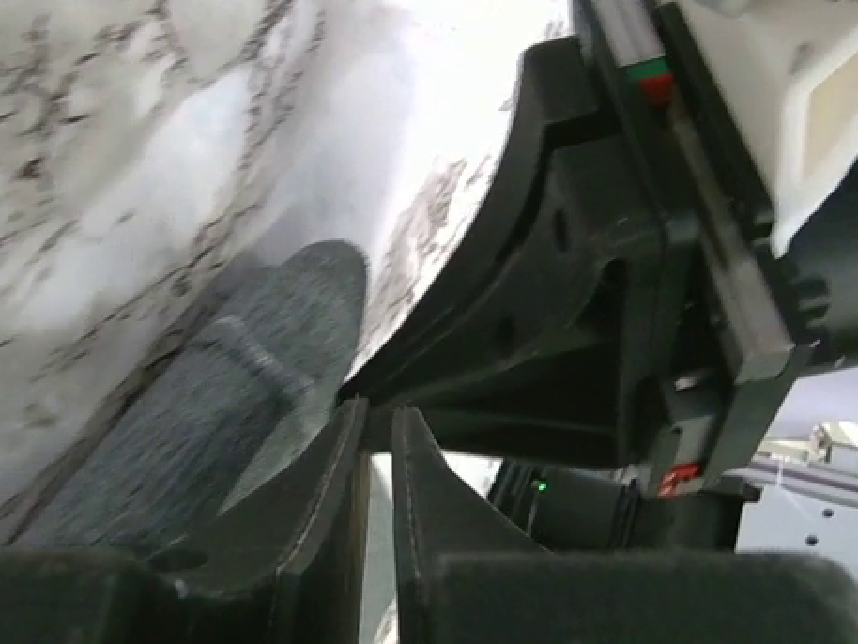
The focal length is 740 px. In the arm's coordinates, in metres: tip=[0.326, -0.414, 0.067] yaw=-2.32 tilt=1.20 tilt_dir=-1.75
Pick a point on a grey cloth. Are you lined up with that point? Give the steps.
Grey cloth: pixel (246, 391)
Where the gripper would land, going straight down: (194, 383)
Error right in the image ≈ -0.010 m (as if seen from straight overhead; perspective puts the point's pixel right of the landing spot)
Error up in the image ≈ 0.007 m
Image right, in the arm's axes = (cos(yaw), sin(yaw)) = (cos(-2.32), sin(-2.32)) = (-0.681, -0.732)
Image up, in the arm's axes = (-sin(yaw), cos(yaw)) = (0.732, -0.681)
Move = error right × image right + error up × image up = -0.010 × (-0.681, -0.732) + 0.007 × (0.732, -0.681) = (0.012, 0.003) m
New position = tip + move = (0.326, -0.414) + (0.012, 0.003) = (0.338, -0.411) m
Distance to move = √(0.012² + 0.003²) = 0.012 m
Lined up (within 0.02 m)? 0.012 < 0.02, so yes
